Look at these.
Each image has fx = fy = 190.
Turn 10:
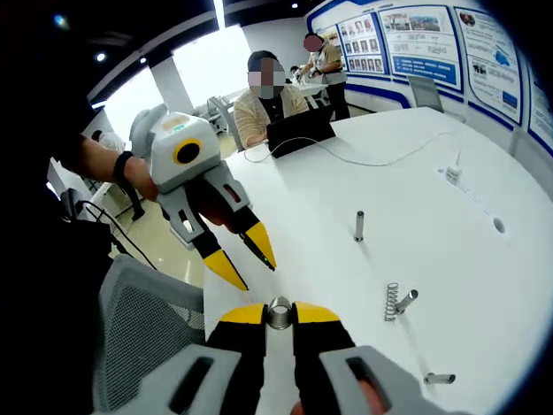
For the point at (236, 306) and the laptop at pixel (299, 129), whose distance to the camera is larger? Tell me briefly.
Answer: The laptop at pixel (299, 129), by depth.
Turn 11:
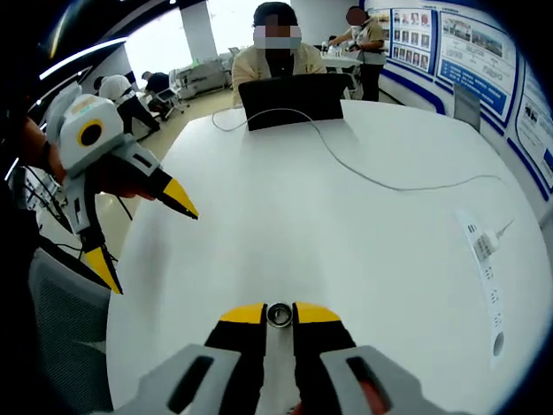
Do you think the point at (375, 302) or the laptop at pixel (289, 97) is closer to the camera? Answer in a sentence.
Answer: I'd say the point at (375, 302).
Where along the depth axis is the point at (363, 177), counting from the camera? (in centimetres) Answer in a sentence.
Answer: It's roughly 26 cm from the lens.
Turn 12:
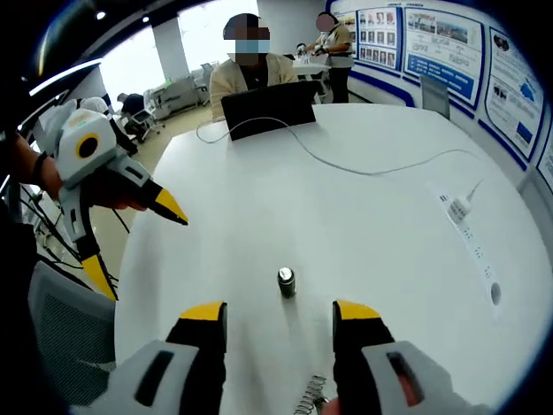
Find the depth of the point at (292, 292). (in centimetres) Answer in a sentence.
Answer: The camera is 17 cm from the point at (292, 292).
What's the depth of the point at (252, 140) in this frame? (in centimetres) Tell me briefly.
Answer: Close to 42 cm.
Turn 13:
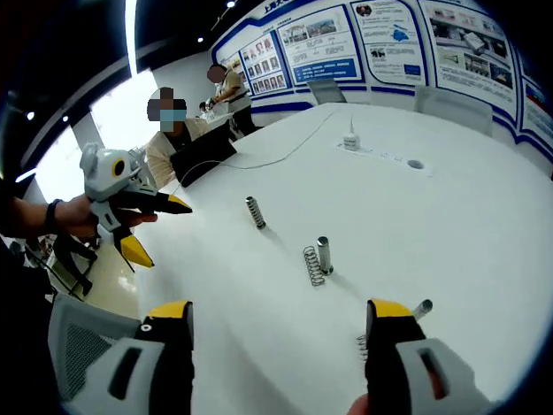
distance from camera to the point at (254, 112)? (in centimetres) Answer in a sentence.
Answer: The camera is 357 cm from the point at (254, 112).
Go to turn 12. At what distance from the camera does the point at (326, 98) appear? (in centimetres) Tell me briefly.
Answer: 199 cm or so.
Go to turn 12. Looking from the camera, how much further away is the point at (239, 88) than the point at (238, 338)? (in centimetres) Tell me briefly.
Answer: 53 cm farther.
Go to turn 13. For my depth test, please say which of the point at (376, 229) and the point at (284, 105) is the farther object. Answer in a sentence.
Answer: It would be the point at (284, 105).
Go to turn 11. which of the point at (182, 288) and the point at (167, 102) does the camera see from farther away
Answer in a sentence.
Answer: The more distant is the point at (167, 102).
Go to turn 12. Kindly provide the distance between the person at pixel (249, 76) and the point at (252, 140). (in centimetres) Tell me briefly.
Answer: approx 49 cm
